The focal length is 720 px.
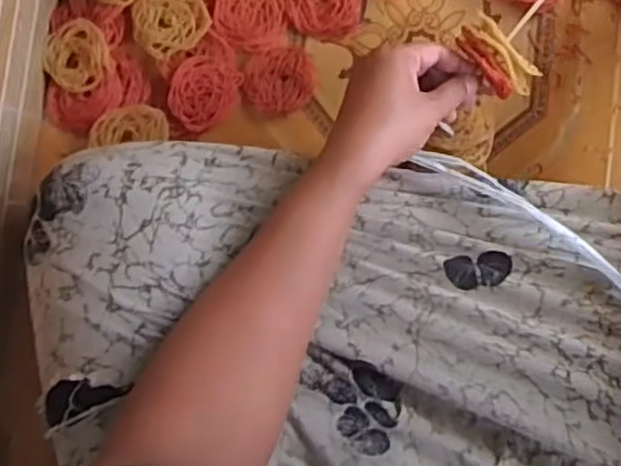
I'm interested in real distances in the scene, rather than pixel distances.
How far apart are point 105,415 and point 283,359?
116mm

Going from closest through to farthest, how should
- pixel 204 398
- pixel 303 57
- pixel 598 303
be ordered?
pixel 204 398
pixel 598 303
pixel 303 57

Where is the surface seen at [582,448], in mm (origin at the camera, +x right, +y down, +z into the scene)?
(162, 127, 434)

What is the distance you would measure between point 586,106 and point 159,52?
0.350 metres

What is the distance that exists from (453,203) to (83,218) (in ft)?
0.792

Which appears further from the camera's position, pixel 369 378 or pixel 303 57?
pixel 303 57

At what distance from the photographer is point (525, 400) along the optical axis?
1.468 ft

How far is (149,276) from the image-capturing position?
0.451m

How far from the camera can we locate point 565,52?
57.4 cm

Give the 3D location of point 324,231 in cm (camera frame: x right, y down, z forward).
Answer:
(0.9, -0.2, 44.3)

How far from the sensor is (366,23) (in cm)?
58.1

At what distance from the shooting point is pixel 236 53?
1.894 feet

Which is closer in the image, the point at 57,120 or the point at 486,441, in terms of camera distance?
the point at 486,441

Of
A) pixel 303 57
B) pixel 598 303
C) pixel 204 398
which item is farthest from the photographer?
pixel 303 57

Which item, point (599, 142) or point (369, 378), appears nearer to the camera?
point (369, 378)

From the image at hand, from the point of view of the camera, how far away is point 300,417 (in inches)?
18.25

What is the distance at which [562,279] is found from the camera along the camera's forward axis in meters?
0.461

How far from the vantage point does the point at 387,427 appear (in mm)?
461

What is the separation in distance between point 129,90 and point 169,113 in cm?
3.9

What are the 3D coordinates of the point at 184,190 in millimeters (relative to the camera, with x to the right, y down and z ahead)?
(-81, -28, 474)

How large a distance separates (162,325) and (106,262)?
0.052m

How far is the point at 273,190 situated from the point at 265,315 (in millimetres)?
98

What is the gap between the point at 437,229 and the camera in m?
0.479
